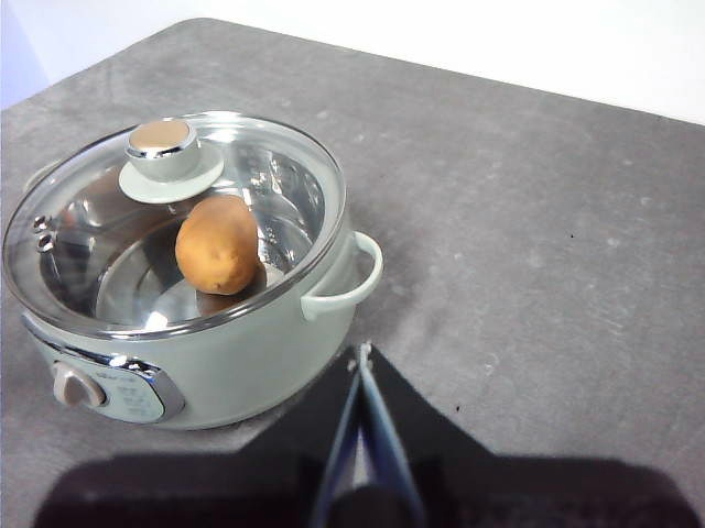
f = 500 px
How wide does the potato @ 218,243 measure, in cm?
Approximately 6.3 centimetres
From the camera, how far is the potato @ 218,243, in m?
Approximately 0.383 metres
